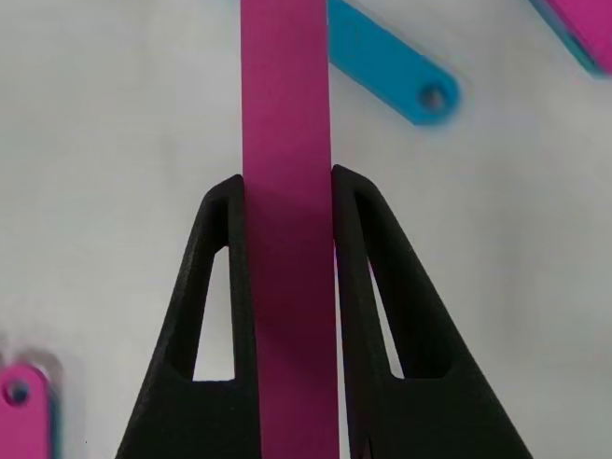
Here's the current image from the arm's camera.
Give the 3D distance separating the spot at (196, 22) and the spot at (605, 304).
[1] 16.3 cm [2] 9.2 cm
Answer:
1
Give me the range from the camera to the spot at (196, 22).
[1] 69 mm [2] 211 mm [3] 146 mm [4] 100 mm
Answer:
2
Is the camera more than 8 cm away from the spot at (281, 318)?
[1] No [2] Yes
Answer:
2
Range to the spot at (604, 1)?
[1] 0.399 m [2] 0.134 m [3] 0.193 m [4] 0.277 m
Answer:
3
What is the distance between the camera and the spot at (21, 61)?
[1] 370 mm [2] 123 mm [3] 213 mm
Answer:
3
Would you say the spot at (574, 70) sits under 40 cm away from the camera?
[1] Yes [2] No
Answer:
1
